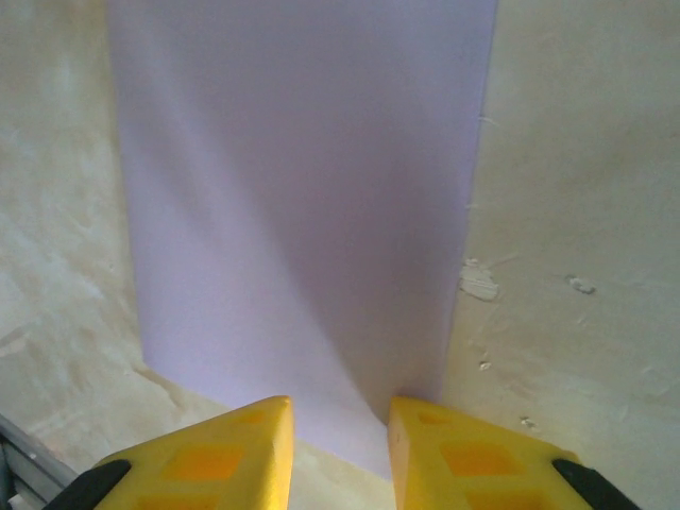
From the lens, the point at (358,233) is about 3 in away.
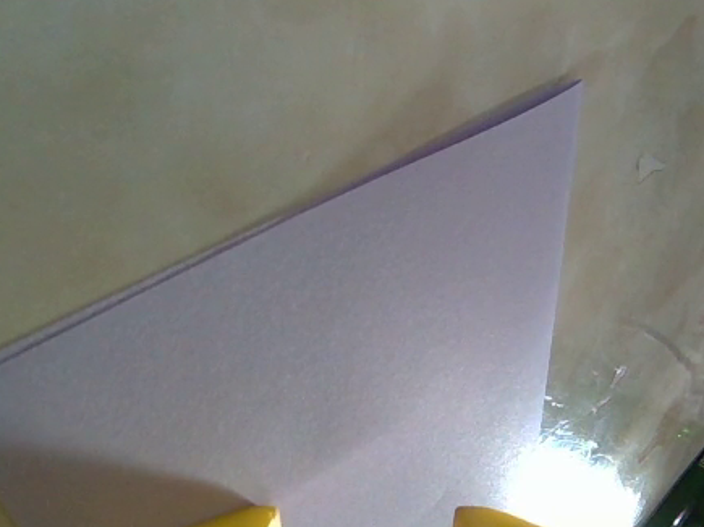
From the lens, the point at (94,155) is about 2 in away.
